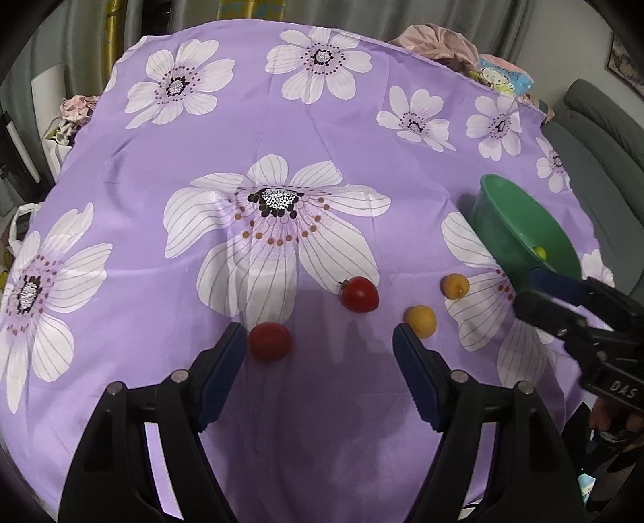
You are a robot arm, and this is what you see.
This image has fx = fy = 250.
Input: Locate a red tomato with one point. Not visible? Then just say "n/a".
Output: (270, 342)
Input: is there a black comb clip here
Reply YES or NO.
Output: NO.
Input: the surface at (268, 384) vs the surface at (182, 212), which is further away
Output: The surface at (182, 212).
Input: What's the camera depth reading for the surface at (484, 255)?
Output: Approximately 0.231 m.
